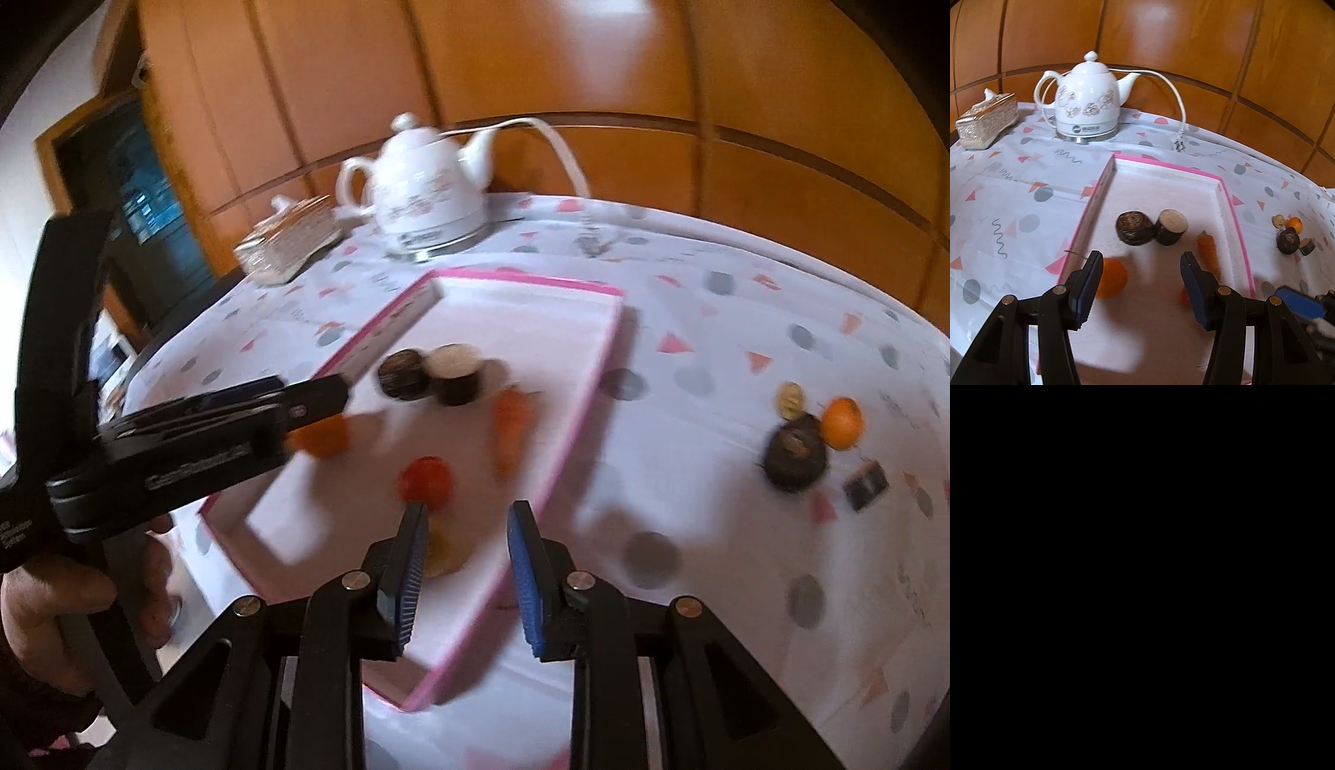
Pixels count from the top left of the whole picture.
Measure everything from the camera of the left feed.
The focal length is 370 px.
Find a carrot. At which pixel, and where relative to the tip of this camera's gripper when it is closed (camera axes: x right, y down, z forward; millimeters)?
(513, 429), offset (25, -26, 78)

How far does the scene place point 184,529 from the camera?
0.221m

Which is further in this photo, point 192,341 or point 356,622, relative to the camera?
point 192,341

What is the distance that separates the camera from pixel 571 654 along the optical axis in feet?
0.212

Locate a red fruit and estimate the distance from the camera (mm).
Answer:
[427, 481], 182 mm

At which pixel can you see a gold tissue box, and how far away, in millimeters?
(292,240), 515 millimeters

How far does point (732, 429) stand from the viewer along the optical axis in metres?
0.193

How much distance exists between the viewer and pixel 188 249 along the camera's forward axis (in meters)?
2.738

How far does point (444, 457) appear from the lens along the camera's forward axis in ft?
0.719

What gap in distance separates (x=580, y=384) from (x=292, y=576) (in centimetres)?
22.0

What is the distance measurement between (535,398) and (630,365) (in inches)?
3.05

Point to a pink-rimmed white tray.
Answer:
(585, 379)

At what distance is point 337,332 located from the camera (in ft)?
1.178

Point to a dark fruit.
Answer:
[797, 454]

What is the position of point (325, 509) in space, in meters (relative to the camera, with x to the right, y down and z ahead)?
(-0.088, 0.061, 0.209)

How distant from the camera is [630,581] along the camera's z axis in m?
0.149

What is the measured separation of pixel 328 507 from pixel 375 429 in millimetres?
65

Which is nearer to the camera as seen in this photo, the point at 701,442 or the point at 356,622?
the point at 356,622

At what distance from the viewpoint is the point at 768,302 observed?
10.14 inches

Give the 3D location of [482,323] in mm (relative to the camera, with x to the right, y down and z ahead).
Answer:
(12, -77, 307)

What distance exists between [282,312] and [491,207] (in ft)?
1.117

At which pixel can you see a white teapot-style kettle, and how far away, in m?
[435,190], 0.376 m

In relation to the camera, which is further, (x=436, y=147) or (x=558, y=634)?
(x=436, y=147)
